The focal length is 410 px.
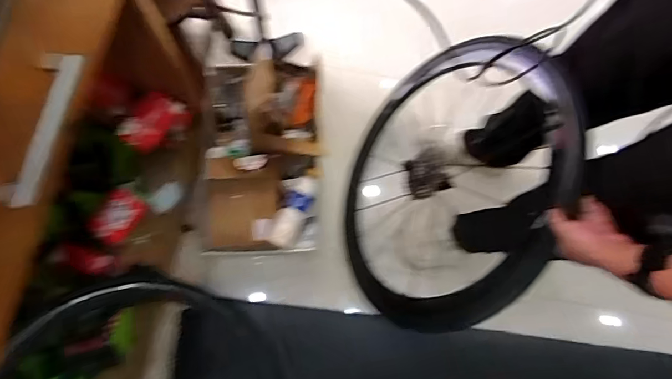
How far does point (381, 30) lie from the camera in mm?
1318

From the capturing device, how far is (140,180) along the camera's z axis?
3.533ft

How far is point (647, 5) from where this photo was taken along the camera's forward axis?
1.868ft

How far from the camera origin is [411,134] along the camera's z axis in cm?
124.3

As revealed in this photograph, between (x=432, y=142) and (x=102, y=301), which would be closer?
(x=102, y=301)

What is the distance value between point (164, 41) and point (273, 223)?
18.61 inches

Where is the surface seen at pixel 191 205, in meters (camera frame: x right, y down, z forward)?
(-0.417, 0.046, 1.175)

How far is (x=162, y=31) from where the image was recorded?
872mm

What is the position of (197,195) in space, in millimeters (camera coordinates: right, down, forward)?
(-393, 17, 1156)

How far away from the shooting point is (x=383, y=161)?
1124 millimetres

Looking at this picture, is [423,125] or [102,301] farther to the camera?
[423,125]

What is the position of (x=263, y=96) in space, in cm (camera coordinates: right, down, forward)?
(-17.7, -22.8, 99.8)

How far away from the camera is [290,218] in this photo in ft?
3.165

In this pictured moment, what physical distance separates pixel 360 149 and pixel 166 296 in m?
0.649

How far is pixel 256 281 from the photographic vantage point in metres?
1.183

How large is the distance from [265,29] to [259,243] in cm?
75.1

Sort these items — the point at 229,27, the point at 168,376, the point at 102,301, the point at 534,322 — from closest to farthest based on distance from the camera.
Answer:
the point at 102,301 < the point at 168,376 < the point at 534,322 < the point at 229,27

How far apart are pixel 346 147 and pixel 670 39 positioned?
2.440 ft

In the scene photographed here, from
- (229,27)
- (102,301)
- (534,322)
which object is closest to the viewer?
(102,301)

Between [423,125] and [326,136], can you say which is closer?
[326,136]

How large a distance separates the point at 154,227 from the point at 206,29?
631 mm

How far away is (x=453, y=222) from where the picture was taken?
1.139 metres

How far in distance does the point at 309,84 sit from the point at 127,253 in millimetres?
641
